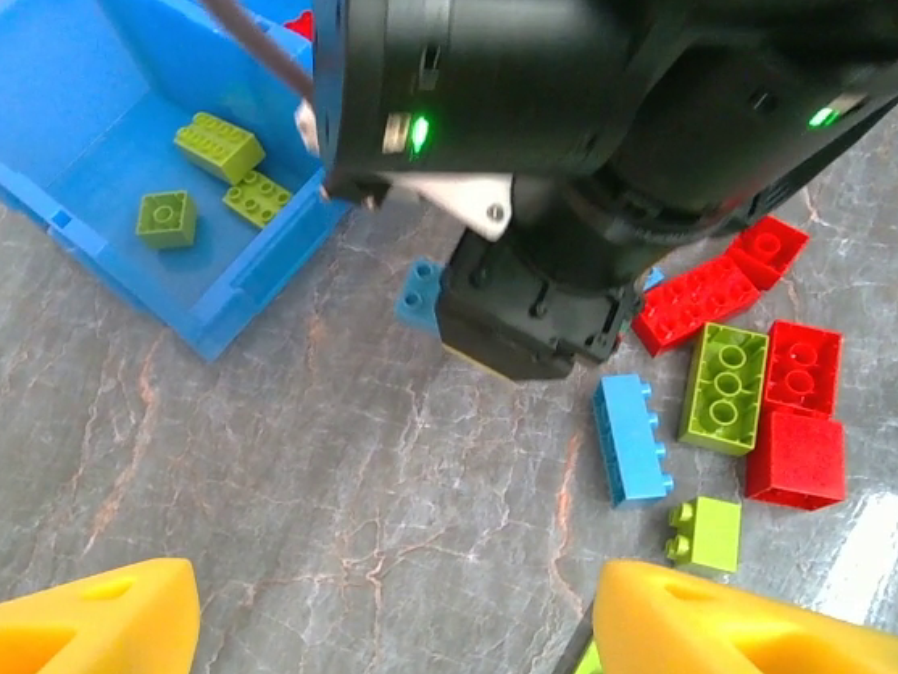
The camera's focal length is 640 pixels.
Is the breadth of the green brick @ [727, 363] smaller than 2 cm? Nope
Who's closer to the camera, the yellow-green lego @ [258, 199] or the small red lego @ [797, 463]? The small red lego is closer to the camera.
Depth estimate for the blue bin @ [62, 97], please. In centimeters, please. The depth is 44.5 cm.
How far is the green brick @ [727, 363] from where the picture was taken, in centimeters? Estimated at 34.3 cm.
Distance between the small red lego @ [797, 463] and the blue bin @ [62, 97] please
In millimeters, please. Looks like 506 mm.
